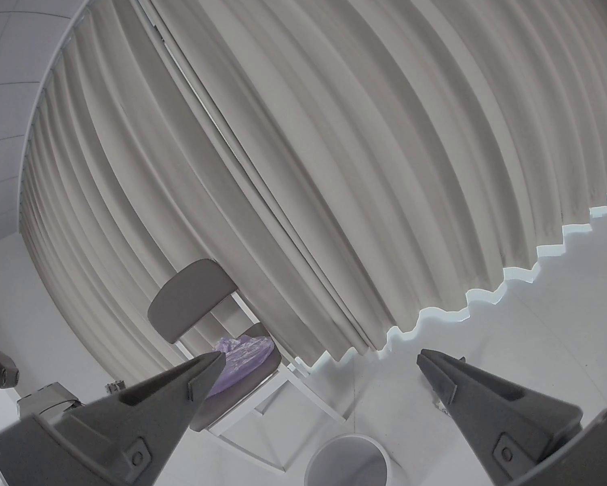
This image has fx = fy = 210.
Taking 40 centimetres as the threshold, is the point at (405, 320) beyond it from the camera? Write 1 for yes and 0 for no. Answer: 1
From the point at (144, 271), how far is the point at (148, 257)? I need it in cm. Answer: 16.2 centimetres
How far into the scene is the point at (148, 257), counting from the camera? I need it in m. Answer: 0.985 metres
